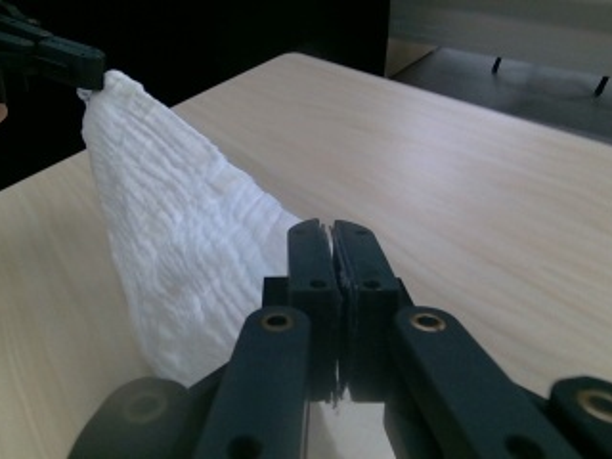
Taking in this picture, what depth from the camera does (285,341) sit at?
0.07 m

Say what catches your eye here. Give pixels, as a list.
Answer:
- cloth (171, 238)

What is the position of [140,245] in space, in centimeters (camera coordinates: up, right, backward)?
(-0.9, -8.7, -21.4)

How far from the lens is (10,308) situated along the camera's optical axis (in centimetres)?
35.8

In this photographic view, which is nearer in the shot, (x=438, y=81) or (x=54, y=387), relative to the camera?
(x=54, y=387)

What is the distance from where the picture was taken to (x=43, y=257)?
40.3 centimetres

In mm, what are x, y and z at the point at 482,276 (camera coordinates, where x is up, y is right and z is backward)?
(-35, 130, -311)

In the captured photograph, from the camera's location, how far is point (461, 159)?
41.2cm

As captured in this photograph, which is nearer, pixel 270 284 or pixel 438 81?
pixel 270 284

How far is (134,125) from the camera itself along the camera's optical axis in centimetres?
24.9

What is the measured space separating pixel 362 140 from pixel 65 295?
334 mm

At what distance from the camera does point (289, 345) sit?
0.213 feet

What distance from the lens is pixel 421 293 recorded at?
1.010 ft

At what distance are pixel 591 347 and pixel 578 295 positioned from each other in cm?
4.0

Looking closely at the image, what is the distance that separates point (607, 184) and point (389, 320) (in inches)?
14.64

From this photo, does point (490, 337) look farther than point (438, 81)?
No

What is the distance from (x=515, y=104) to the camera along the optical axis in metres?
1.66

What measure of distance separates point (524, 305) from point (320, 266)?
0.830ft
